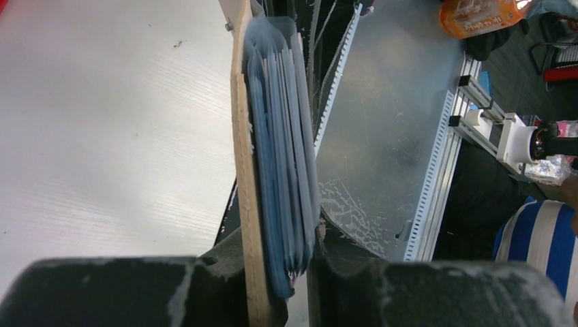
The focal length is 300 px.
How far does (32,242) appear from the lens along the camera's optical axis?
0.311 metres

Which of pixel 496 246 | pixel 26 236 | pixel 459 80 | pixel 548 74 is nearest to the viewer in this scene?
pixel 26 236

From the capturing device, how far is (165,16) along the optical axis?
364mm

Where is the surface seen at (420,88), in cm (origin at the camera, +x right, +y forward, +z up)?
(28.9, 67.0, 17.2)

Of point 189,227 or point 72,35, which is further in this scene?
point 189,227

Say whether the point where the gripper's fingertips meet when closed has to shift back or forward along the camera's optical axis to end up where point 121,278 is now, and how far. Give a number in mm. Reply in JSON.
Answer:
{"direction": "back", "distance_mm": 117}

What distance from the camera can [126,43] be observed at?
343 mm

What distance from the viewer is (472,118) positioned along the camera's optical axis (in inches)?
31.05

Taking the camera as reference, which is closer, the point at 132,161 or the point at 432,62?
the point at 132,161

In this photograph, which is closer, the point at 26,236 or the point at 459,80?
the point at 26,236

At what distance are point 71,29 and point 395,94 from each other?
54.9 cm

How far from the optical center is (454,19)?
659mm

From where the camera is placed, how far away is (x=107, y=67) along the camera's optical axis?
0.335 metres

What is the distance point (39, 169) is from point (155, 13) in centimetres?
22.0

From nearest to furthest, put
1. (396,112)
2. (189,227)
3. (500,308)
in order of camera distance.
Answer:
(500,308) < (189,227) < (396,112)

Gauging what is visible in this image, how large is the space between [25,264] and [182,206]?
6.58 inches

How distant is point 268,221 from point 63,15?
373mm

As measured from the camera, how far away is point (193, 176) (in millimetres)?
401

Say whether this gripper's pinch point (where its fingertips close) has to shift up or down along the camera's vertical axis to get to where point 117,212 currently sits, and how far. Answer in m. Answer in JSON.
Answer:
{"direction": "down", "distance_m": 0.039}

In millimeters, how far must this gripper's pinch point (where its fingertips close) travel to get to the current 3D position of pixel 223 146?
292

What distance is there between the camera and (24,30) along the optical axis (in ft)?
0.962

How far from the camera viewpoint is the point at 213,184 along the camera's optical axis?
16.44 inches

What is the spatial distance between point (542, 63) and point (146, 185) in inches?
169.20

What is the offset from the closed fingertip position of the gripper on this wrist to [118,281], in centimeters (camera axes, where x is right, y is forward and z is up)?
(-1.7, -11.7, 0.6)

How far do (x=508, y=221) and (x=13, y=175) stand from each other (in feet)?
3.705

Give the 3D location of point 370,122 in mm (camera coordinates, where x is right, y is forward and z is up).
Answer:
(153, 585, 84)

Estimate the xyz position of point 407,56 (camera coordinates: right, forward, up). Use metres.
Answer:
(0.248, 0.635, 0.235)
